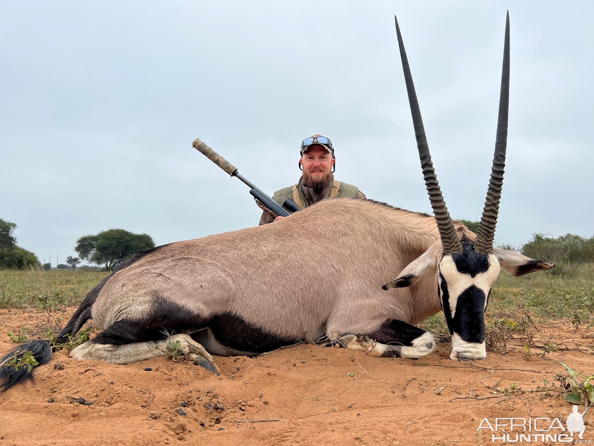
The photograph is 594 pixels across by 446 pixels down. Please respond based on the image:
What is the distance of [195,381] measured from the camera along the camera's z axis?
143 inches

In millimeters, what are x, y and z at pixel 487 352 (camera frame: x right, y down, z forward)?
(1826, 1240, 4671)

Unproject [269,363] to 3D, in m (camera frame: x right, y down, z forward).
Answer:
(-0.23, 1.21, 4.19)

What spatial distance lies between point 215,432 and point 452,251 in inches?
108

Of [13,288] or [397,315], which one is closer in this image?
[397,315]

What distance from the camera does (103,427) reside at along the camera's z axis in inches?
105

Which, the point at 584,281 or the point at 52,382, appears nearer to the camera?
the point at 52,382

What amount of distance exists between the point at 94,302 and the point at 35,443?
2361mm

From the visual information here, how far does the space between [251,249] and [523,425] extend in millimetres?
3012

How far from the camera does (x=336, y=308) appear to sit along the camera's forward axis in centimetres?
489

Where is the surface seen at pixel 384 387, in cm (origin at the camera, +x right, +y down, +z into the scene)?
(64, 120, 355)

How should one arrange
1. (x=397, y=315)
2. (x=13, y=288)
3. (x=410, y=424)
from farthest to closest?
(x=13, y=288) → (x=397, y=315) → (x=410, y=424)

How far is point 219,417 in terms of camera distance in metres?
3.00

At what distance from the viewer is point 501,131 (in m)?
4.69

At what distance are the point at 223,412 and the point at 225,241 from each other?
2196mm

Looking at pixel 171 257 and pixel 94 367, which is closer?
pixel 94 367

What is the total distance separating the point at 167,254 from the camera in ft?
15.7

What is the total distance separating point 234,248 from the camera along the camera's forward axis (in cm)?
490

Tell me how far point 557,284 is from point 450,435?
9698mm

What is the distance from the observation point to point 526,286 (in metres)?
11.7

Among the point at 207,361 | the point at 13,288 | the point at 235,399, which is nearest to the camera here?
the point at 235,399

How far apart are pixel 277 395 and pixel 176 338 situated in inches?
46.4

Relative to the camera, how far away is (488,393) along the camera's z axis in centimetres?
318
